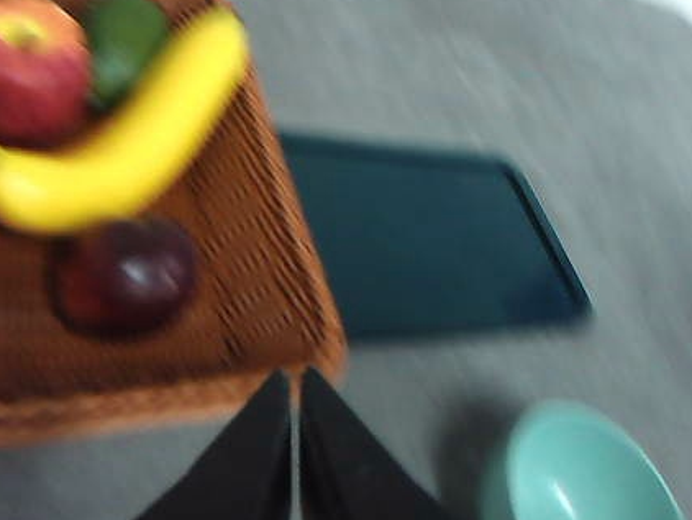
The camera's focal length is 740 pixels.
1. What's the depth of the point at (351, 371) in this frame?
Looks like 436 millimeters.
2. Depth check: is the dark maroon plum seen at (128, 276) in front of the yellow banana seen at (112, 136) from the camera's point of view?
Yes.
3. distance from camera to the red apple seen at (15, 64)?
About 328 millimeters.
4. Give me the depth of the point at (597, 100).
805 millimeters, roughly.
